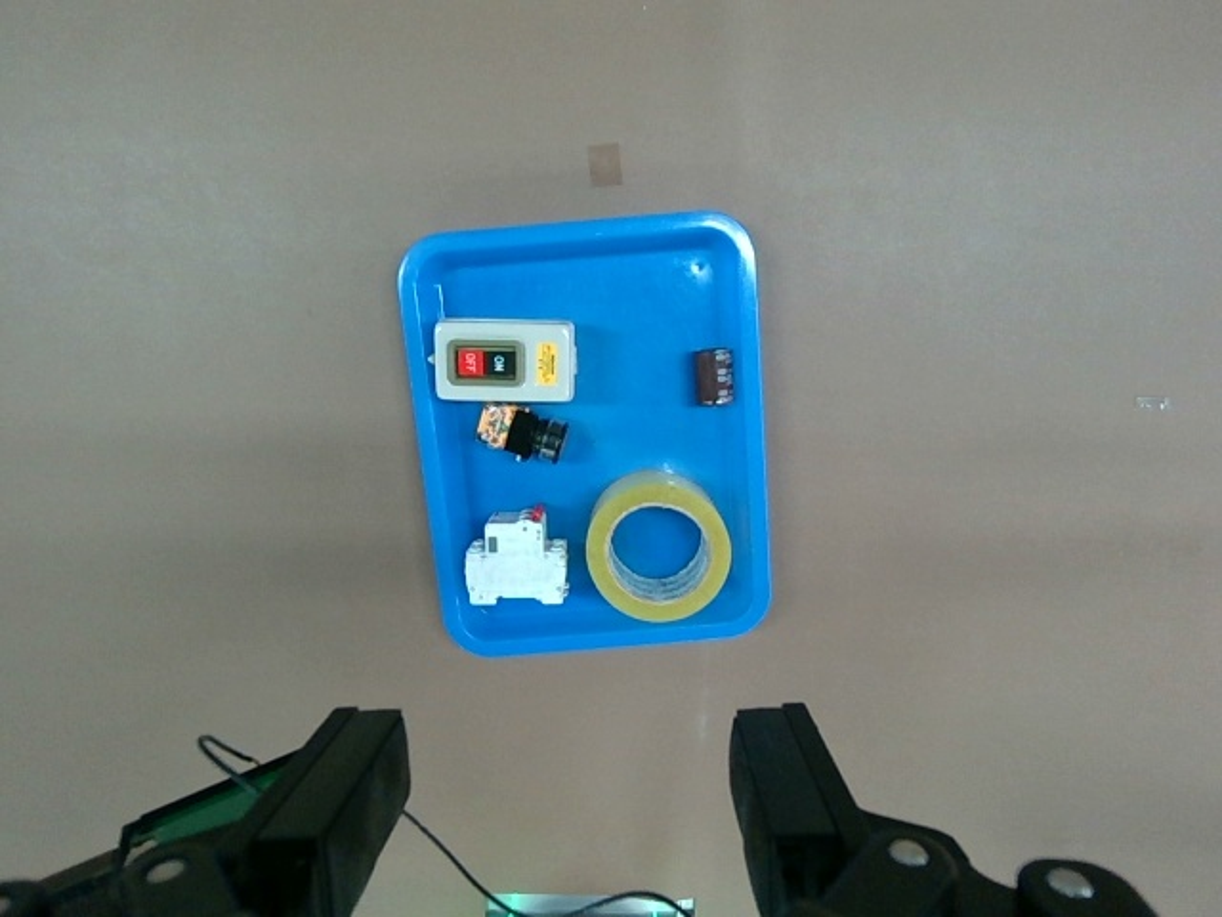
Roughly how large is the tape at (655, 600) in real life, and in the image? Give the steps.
Real span ~ 11.8 cm
Opposite edges: (658, 470), (658, 621)
Span in pixels = 621 - 470 = 151 px
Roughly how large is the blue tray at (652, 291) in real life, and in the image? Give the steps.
Real span ~ 33.1 cm
Opposite edges: (572, 224), (608, 646)
Span in pixels = sqrt((608 - 572)**2 + (646 - 224)**2) = 424 px
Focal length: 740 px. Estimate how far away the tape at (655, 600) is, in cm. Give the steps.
Distance from the camera = focal length * real span / span in pixels = 740 * 11.8 / 151 = 57.8 cm
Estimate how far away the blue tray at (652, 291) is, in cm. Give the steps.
Distance from the camera = focal length * real span / span in pixels = 740 * 33.1 / 424 = 57.8 cm
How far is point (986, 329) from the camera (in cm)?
58.2
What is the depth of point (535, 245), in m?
0.547
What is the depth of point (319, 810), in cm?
14.0
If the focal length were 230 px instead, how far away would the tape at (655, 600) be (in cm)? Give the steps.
Distance from the camera = focal length * real span / span in pixels = 230 * 11.8 / 151 = 18.0 cm
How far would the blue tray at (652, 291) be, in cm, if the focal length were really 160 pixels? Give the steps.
Distance from the camera = focal length * real span / span in pixels = 160 * 33.1 / 424 = 12.5 cm
